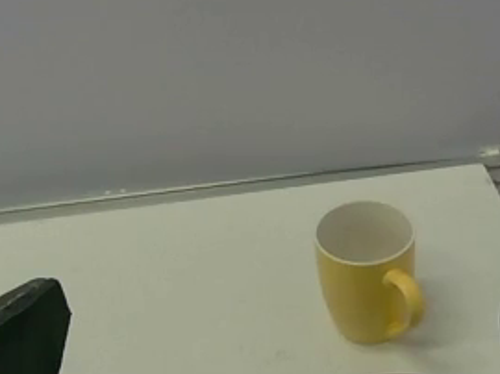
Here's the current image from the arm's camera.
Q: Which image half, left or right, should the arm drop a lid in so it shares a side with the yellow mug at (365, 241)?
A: Right.
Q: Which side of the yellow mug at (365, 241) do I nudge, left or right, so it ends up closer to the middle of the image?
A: Right.
